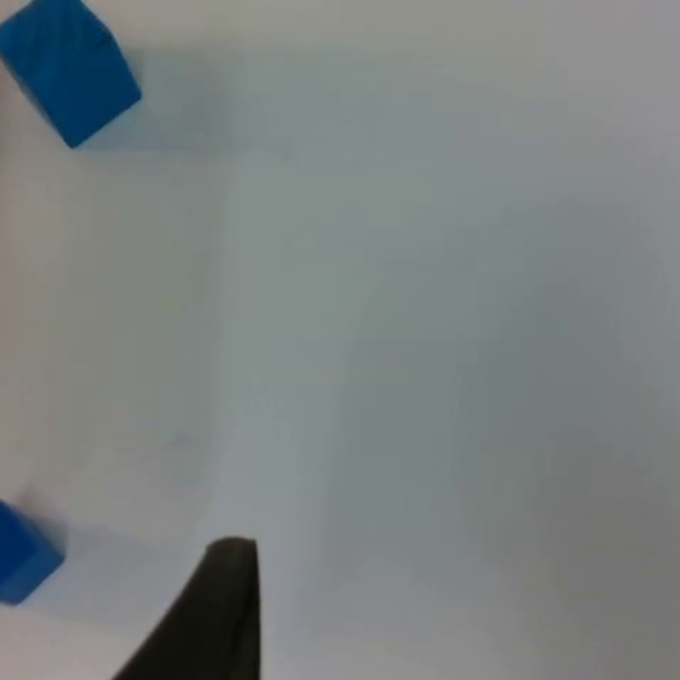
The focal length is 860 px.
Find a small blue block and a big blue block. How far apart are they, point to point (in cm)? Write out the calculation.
Small blue block: at (4, 553), depth ≈ 36.0 cm
Big blue block: at (58, 50), depth ≈ 44.1 cm
Offset in the image plane ≈ 23.8 cm
Depth offset = 44.1 - 36.0 = 8.1 cm
Total distance = √(offset in the image plane² + depth offset²) = √(23.8² + 8.1²) = 25.1 cm
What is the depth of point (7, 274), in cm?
45.1
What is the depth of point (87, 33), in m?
0.443
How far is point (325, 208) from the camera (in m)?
0.440
